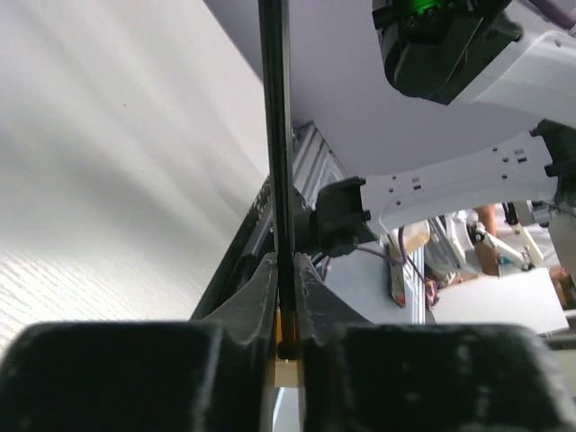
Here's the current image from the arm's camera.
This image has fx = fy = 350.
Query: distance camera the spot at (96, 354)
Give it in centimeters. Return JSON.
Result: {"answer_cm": 3.2}
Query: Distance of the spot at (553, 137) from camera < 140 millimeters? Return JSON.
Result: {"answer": false}
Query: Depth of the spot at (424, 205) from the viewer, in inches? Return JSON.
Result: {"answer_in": 15.3}
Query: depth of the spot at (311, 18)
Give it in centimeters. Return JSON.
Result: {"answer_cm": 60.8}
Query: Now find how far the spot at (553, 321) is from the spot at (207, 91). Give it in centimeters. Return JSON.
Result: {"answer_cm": 409.4}
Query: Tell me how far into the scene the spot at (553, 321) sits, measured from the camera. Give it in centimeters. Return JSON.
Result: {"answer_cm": 333.6}
